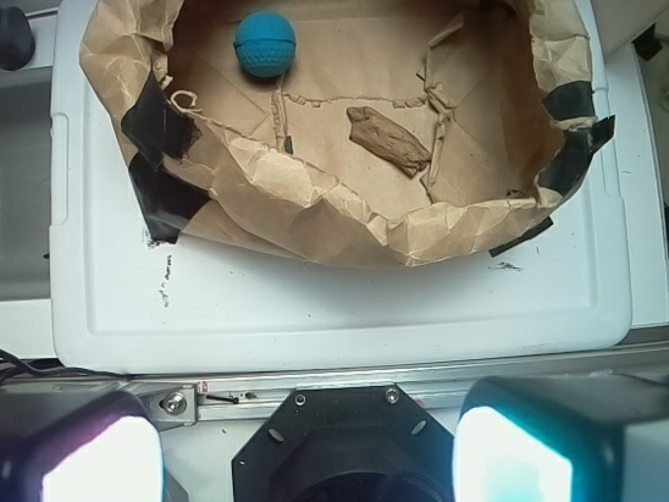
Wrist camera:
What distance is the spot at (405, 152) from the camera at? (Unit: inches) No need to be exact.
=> 12 inches from the camera.
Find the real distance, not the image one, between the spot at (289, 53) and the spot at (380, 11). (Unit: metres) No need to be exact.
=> They're about 0.08 metres apart.
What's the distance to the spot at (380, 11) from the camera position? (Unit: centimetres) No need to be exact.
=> Maybe 31 centimetres.
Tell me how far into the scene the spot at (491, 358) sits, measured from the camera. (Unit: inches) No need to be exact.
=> The camera is 11 inches from the spot at (491, 358).
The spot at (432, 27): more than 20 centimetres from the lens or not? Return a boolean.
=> True
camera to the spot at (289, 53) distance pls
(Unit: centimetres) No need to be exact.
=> About 28 centimetres from the camera.
